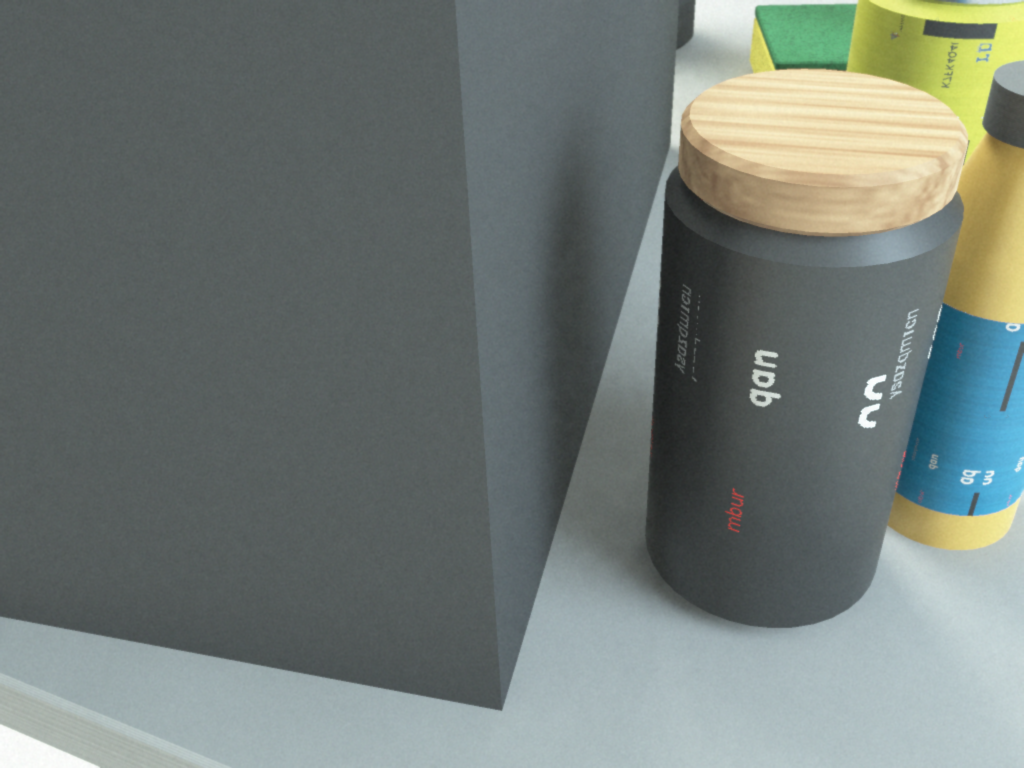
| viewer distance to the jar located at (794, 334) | 0.245 meters |
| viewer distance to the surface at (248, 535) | 0.275 meters |
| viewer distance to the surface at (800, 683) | 0.297 meters |
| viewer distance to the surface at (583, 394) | 0.374 meters |
